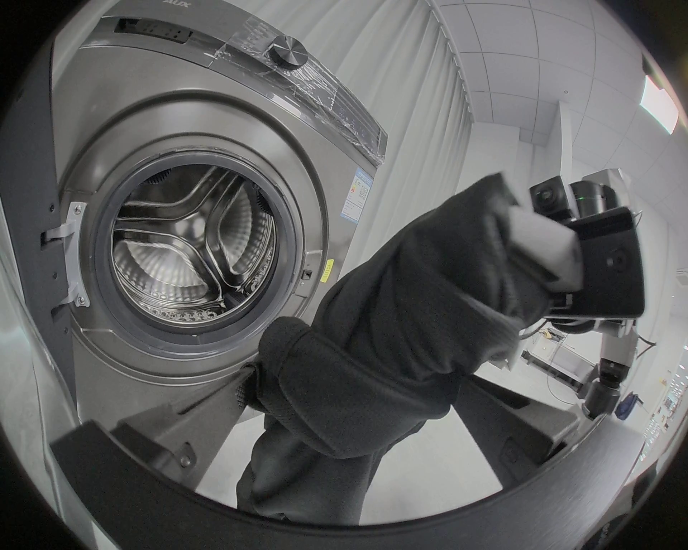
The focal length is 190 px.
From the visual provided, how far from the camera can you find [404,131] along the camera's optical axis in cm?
101.0

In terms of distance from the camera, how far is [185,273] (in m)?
0.436

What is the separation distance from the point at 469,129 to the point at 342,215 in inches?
123.33

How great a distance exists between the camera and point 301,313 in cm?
41.9

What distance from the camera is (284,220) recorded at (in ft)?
1.000

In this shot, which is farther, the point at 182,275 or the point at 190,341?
the point at 182,275

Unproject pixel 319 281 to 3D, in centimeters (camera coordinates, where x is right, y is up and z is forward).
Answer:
(-5.7, -1.6, 42.1)

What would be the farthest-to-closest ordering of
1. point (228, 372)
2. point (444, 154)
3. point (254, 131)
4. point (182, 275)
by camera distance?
point (444, 154)
point (182, 275)
point (228, 372)
point (254, 131)

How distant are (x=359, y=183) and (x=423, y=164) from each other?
4.314 ft

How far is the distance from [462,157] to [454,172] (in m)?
0.384

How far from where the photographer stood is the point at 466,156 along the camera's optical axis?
2.062 meters

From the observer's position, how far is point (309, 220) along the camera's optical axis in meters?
0.348

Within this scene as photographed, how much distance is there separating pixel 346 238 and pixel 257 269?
1.183 feet

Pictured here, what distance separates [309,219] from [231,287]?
1.336ft

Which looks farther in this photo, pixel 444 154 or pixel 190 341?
pixel 444 154

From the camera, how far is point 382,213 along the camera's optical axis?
119.9 centimetres

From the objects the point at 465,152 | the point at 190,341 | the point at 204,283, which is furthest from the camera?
the point at 465,152

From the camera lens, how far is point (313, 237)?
0.373 m

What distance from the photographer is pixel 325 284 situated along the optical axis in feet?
1.444

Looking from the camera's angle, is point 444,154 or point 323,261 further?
point 444,154

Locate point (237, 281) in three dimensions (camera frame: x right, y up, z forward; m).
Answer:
(-0.359, -0.023, 0.578)

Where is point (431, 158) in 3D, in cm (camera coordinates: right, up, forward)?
(76.6, 101.6, 138.1)

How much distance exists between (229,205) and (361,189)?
1.236 feet
